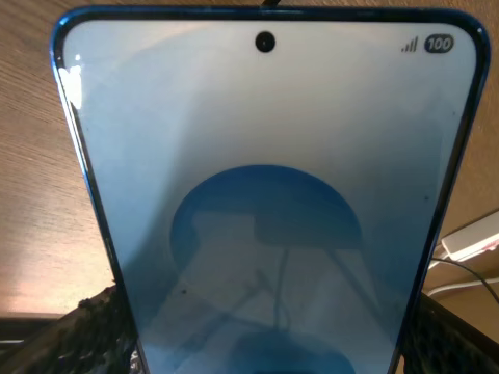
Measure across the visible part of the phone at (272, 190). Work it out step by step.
Physical size ≈ 7.5 cm
Edge pixels: (88, 190), (452, 190)
Size in the image = 452 - 88 = 364 px
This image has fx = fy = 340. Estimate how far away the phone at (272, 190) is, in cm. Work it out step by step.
Distance from the camera = focal length · physical size / size in the image = 340 · 7.5 / 364 = 7.0 cm
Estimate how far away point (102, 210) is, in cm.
7.2
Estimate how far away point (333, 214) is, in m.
0.072
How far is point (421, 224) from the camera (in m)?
0.073
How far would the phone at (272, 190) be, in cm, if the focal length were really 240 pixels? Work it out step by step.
Distance from the camera = focal length · physical size / size in the image = 240 · 7.5 / 364 = 4.9 cm
